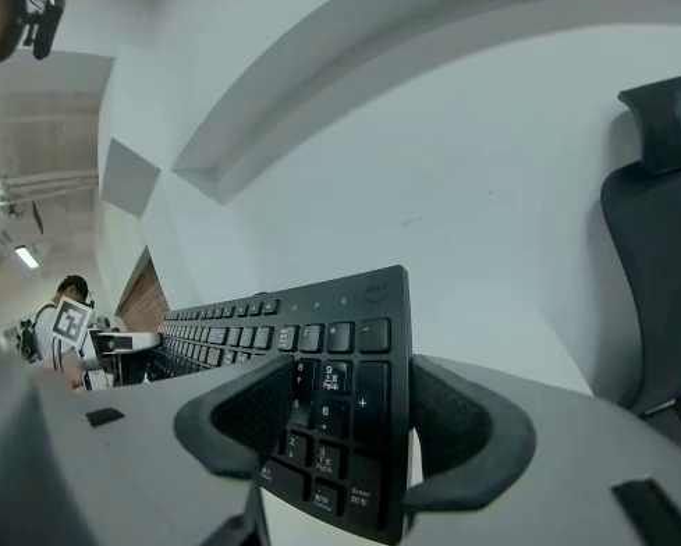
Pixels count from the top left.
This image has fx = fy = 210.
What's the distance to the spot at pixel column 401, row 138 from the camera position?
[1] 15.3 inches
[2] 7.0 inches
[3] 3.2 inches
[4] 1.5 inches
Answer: [1]
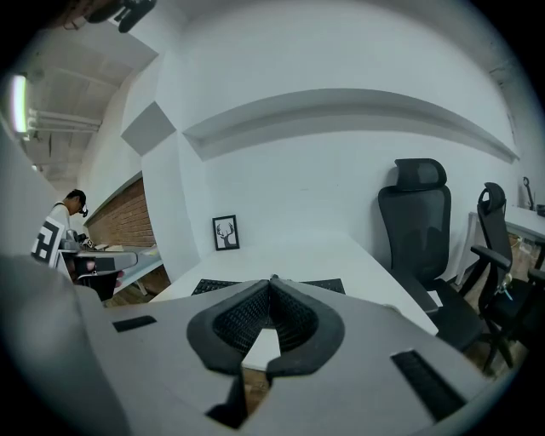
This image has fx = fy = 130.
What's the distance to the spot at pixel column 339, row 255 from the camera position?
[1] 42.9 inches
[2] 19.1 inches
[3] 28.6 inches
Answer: [2]
